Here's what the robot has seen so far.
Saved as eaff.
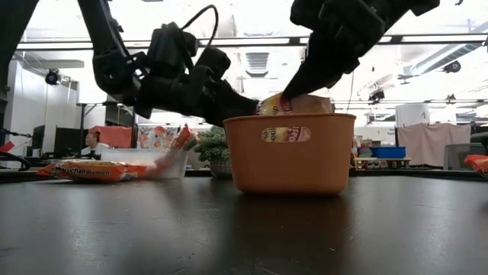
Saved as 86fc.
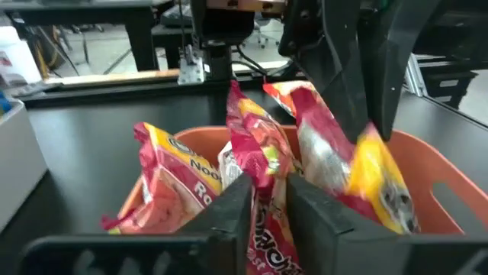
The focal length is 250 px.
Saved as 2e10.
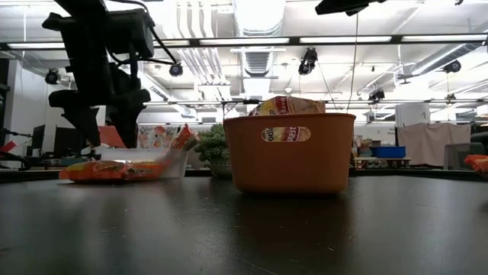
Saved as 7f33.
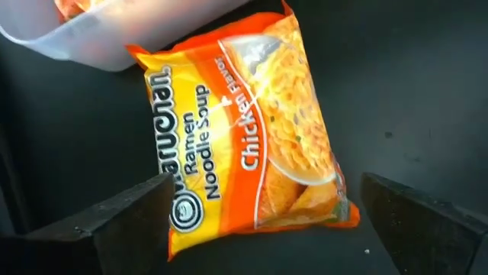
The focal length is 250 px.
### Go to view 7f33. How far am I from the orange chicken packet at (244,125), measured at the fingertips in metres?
The distance separating the orange chicken packet at (244,125) from the fingertips is 0.045 m.

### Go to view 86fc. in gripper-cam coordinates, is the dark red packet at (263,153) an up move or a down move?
Seen from the hand camera, aiming at the dark red packet at (263,153) calls for a shift up.

